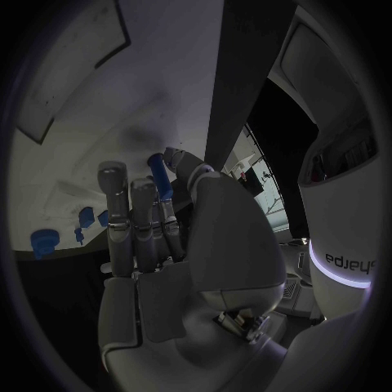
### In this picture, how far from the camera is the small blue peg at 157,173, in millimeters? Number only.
119

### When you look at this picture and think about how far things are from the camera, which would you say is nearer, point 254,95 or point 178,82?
point 178,82

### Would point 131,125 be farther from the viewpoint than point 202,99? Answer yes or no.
No.

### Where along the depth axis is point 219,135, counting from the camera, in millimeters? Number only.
185

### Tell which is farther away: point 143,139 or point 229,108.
point 229,108

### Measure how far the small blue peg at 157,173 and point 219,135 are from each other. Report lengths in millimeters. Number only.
129

